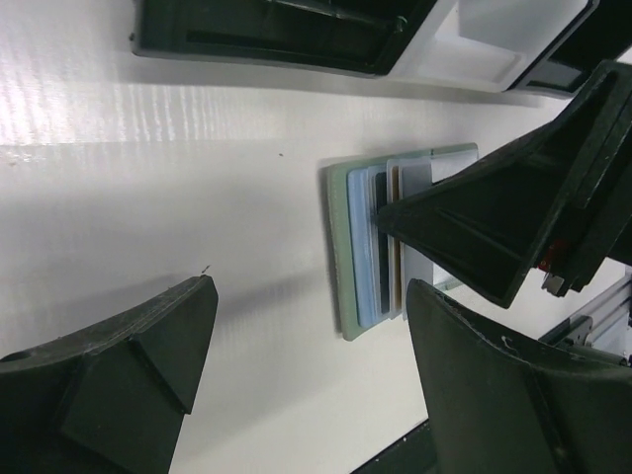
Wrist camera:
From this vantage point, how far off is the spot at pixel (579, 334)? -> 476 mm
Estimate depth: the spot at pixel (516, 253). -> 170 mm
Please tell me the depth of the spot at pixel (163, 19) as seen from the camera. -> 119 mm
Estimate how far from the lens the spot at pixel (40, 100) is. -> 135 mm
